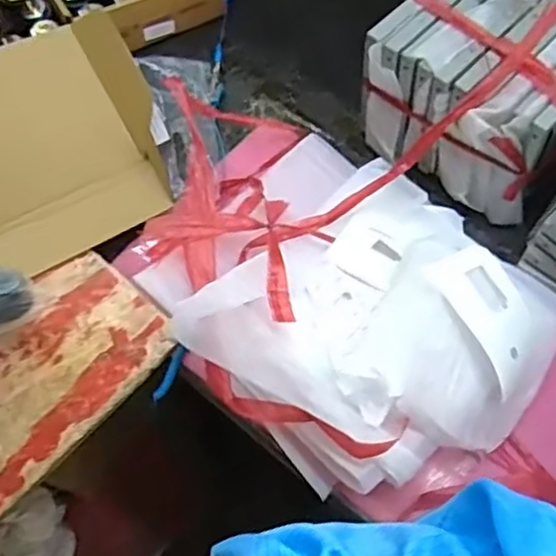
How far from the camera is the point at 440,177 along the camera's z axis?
74.2 centimetres

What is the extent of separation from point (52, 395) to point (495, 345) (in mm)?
417

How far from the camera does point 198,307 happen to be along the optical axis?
64.8cm

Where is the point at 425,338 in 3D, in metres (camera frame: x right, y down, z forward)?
(0.133, 0.054, 0.598)

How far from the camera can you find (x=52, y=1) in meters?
0.848

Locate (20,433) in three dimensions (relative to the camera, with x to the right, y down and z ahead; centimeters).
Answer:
(-23.3, 14.3, 65.9)

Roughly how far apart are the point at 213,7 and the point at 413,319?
1.695ft

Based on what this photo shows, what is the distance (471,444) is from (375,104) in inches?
14.67

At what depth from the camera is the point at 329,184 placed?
75.3 cm

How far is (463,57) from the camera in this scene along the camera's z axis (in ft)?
2.113

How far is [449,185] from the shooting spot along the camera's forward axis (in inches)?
28.82

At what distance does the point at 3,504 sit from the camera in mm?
630

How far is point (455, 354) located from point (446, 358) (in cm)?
1.1

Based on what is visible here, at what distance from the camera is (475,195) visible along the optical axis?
2.361 ft

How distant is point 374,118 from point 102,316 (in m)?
0.356

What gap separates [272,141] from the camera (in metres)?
0.791

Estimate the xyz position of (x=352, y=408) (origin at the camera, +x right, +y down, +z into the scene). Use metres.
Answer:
(0.065, 0.111, 0.574)
